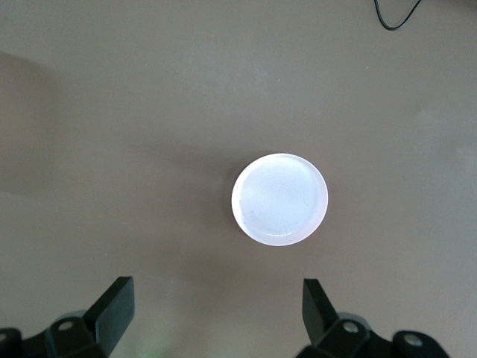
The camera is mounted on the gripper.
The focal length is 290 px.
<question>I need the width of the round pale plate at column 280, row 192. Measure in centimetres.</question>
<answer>About 18.4 cm</answer>
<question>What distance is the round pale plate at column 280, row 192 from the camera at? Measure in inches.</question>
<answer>About 22.2 in</answer>
